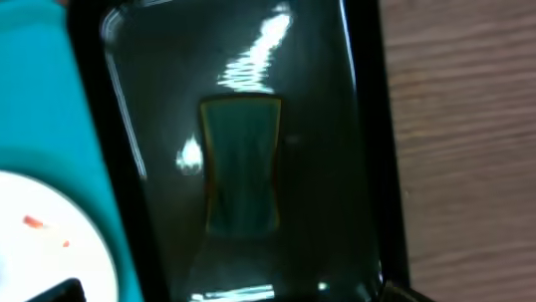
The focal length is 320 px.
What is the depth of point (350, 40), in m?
0.218
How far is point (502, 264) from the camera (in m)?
0.246
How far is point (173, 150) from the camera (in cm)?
24.4
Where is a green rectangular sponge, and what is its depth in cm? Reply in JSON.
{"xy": [239, 165], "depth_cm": 24.0}
